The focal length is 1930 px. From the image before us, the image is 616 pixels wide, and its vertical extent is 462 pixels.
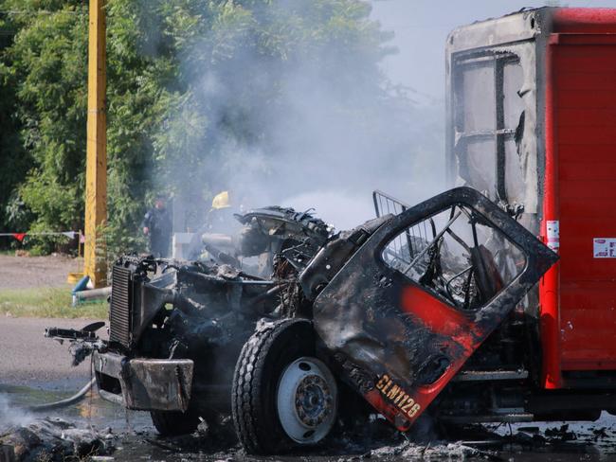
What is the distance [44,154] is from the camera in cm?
5001

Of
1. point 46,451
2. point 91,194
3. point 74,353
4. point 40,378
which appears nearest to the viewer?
point 46,451

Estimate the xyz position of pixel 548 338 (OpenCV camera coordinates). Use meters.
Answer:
(1.55, 0.70, 12.50)

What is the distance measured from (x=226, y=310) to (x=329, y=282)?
3.96ft

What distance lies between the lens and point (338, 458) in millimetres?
12045

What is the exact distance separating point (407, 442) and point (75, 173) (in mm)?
36815

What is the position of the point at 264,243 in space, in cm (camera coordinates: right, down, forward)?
(-33, 10, 1500)

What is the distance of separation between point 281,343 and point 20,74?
40283 millimetres

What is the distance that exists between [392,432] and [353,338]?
3.69ft

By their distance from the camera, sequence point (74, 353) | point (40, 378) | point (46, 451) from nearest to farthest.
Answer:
point (46, 451) → point (74, 353) → point (40, 378)

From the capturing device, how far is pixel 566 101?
12575mm

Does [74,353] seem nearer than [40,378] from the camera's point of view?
Yes

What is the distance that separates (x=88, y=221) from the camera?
99.7ft

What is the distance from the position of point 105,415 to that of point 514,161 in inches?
171

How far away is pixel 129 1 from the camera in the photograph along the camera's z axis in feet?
112

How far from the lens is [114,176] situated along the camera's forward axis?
42492 millimetres

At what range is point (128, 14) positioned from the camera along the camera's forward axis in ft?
117

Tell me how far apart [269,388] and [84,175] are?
35709mm

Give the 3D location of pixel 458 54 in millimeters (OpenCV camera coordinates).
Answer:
(1107, -1302, 14255)

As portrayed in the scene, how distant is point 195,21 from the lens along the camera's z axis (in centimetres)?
3230

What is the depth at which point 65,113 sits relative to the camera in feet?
157

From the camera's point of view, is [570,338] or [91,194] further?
[91,194]

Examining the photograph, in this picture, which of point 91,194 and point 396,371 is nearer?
point 396,371
